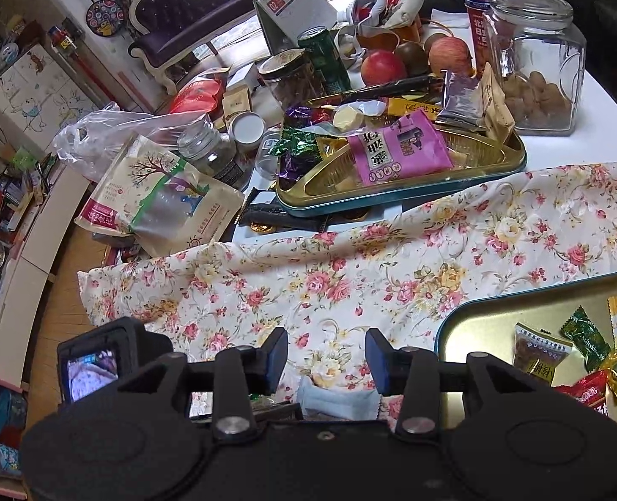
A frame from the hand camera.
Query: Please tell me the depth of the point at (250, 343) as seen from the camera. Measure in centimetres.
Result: Close to 34.9 centimetres.
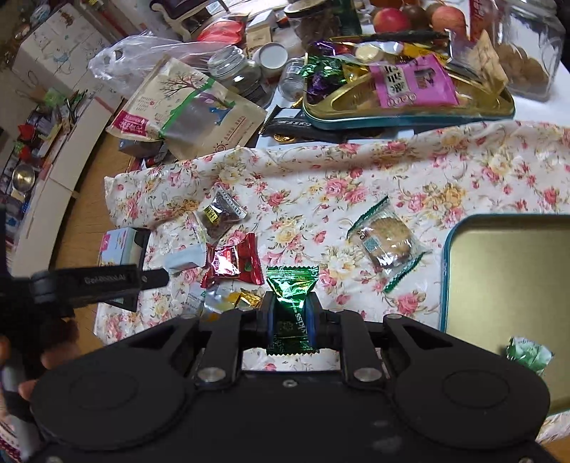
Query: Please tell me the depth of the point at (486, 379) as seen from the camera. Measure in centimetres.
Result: Close to 4.4 centimetres.
